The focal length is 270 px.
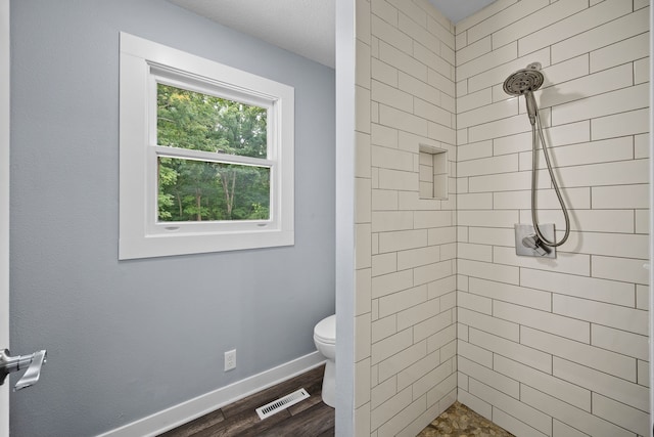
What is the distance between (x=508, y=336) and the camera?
4.26ft

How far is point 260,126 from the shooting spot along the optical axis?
196 centimetres

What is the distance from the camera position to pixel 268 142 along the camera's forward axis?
1.98 m

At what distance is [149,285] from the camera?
4.84 feet

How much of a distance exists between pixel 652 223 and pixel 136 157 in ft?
6.23

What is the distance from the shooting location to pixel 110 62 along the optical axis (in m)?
1.35

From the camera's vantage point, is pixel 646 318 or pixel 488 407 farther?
pixel 488 407

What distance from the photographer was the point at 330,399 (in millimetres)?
1711

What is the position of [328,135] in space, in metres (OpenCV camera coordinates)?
(0.01, -0.67, 2.21)

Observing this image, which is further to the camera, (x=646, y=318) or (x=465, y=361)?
(x=465, y=361)

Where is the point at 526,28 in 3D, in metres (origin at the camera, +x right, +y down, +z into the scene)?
(0.90, -0.86, 1.22)

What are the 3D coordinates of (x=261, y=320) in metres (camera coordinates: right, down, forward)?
(-0.46, 0.71, 1.88)

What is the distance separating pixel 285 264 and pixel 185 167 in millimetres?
923

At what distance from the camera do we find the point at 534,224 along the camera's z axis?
1.15 metres

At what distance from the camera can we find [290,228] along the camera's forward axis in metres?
2.01

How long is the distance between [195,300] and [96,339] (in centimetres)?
46

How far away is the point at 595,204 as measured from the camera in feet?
3.44

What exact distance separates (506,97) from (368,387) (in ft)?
4.72

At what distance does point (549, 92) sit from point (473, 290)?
3.19 feet

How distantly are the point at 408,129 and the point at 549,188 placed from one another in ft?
2.13

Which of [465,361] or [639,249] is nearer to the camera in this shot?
[639,249]
